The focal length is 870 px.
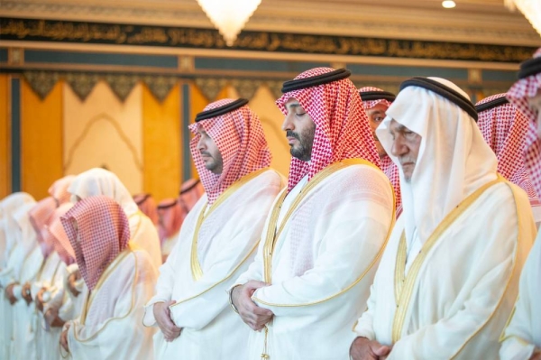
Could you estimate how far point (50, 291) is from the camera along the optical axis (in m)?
5.96

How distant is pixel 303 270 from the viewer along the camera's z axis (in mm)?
3164

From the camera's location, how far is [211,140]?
13.7 feet

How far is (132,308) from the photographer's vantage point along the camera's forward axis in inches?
175

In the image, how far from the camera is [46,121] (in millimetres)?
9984

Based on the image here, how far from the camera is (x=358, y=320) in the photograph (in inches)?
111

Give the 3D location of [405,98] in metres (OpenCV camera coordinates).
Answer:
(0.41, -0.25, 2.65)

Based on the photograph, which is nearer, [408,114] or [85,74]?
[408,114]

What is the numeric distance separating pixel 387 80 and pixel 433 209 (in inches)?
331

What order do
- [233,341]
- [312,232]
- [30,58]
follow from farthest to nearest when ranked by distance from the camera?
1. [30,58]
2. [233,341]
3. [312,232]

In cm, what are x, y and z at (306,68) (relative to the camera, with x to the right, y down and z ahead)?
(43, -135, 1051)

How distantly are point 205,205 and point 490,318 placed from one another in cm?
211

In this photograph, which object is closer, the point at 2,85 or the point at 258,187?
the point at 258,187

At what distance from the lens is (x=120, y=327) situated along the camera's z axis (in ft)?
14.5

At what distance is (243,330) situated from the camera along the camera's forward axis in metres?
3.84

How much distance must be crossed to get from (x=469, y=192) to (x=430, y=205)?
4.7 inches

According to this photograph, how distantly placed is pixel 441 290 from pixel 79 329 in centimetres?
261

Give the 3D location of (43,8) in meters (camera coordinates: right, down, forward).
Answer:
(-2.55, -1.92, 9.76)

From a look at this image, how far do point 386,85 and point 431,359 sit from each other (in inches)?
341

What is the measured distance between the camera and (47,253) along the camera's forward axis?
21.4 feet

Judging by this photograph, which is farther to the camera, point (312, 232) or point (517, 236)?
point (312, 232)

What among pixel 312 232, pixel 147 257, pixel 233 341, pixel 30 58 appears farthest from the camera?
pixel 30 58

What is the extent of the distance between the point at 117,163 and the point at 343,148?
712 cm
